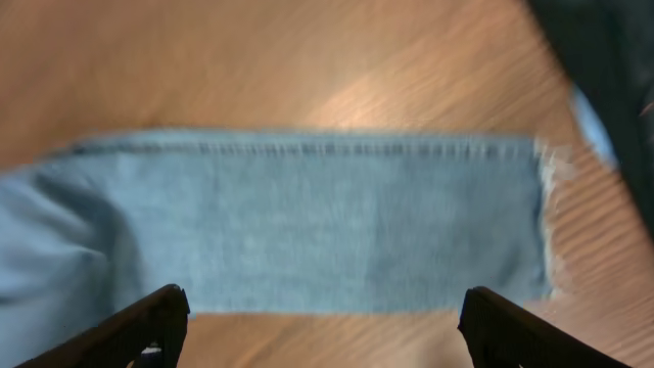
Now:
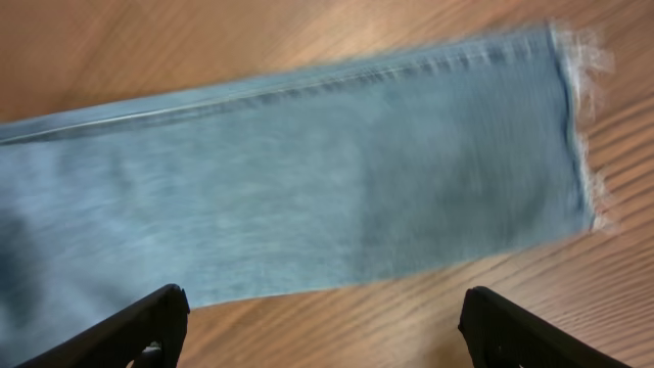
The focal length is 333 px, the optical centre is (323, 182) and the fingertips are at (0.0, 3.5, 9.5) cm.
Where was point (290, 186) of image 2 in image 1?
[313, 222]
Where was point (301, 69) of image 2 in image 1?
[336, 133]
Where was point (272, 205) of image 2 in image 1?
[294, 236]
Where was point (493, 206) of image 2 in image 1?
[475, 267]
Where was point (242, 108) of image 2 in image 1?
[285, 156]
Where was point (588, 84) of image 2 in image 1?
[555, 187]
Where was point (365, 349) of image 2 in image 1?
out of view
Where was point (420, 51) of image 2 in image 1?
[437, 138]
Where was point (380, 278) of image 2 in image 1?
[375, 310]
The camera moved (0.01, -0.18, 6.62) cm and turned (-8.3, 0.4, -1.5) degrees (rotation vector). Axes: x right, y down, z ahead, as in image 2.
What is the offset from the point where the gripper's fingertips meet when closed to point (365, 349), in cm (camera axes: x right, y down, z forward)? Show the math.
In image 1: out of view, so can't triangulate
Depth by eye ≈ 29.0 cm
Right of the camera = (x − centre x) × depth ÷ focal length = (365 − 323) × 29.0 ÷ 333 = 3.7 cm
Down from the camera = (y − centre y) × depth ÷ focal length = (349 − 182) × 29.0 ÷ 333 = 14.5 cm
Offset = (right, down, depth) − fingertips = (3.7, 14.5, 29.0) − (0.0, 3.5, 9.5) = (3.7, 11.0, 19.5) cm
Would closing now pinch that exact spot? no
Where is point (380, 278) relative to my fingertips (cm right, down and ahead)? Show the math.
In image 1: (375, 310)
Lens distortion: small
Corrected for the turn = (375, 310) rotated by (8.3, -0.4, 1.5) degrees = (368, 258)
Disparity in y = 258 − 278 = -20 px
Pixels from centre = 258 − 182 = 76 px
Depth = (focal length × move down − pixels from centre × move ahead) ÷ disparity = (333 × (-0.18) − 76 × 6.62) ÷ (-20) = (-59.94 − 503.12) ÷ (-20) = -563.06 ÷ (-20) = 28.2 cm
Right of the camera = (x − centre x) × depth ÷ focal length = (380 − 323) × 28.2 ÷ 333 = 4.8 cm
Down from the camera = (y − centre y) × depth ÷ focal length = (278 − 182) × 28.2 ÷ 333 = 8.1 cm
Offset = (right, down, depth) − fingertips = (4.8, 8.1, 28.2) − (0.0, 3.5, 9.5) = (4.8, 4.6, 18.7) cm
Would closing now pinch that exact spot? no
